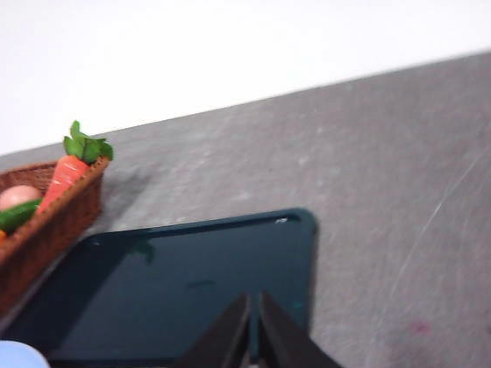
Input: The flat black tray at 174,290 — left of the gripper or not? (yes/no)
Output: yes
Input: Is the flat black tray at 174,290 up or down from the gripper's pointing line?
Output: down
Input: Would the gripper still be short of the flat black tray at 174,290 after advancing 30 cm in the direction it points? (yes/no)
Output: no
